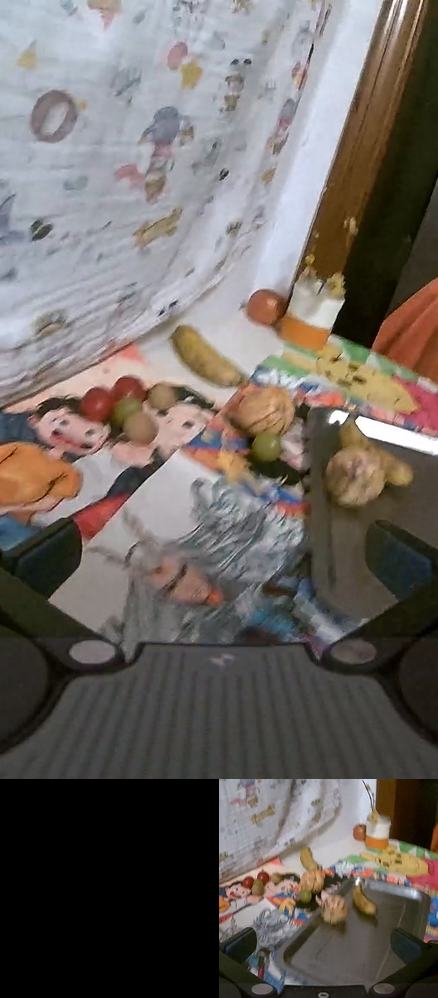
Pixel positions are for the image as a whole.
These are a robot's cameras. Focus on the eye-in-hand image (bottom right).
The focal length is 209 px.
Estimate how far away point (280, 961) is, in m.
0.29
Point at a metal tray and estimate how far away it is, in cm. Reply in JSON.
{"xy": [399, 910], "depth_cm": 39.8}
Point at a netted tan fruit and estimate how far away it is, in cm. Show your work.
Position in the image: (334, 908)
Edge pixels: (333, 895), (335, 924)
Size in the image = √((335 − 333)² + (924 − 895)²) = 29 px
Actual size ≈ 5.1 cm
Depth = focal length × actual size ÷ size in the image = 209 × 5.1 ÷ 29 = 36.8 cm
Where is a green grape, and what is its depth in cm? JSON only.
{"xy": [305, 896], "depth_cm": 42.9}
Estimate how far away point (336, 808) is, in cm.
66.3
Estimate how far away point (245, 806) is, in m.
0.43
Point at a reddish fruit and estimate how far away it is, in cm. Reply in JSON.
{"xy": [359, 832], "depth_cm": 72.4}
